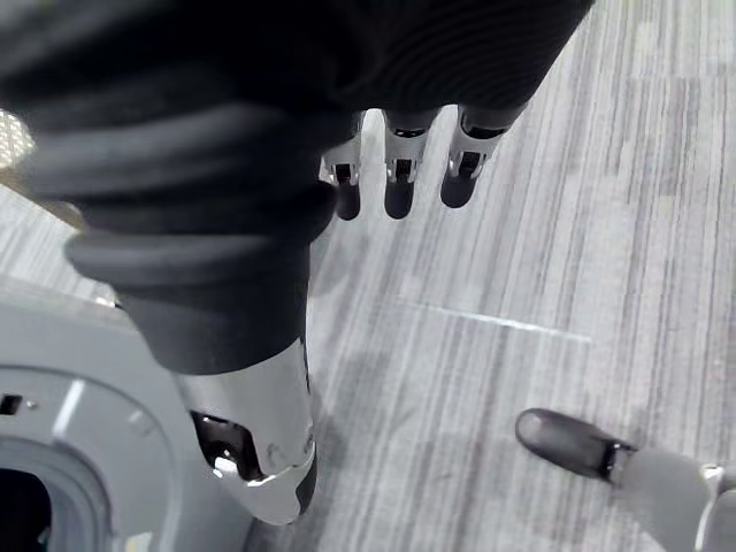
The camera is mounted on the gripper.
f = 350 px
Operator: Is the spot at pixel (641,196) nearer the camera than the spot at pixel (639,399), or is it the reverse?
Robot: The spot at pixel (639,399).
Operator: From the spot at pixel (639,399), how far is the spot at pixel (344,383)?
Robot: 17.2 inches.
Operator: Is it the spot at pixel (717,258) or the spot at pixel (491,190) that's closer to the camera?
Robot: The spot at pixel (717,258).
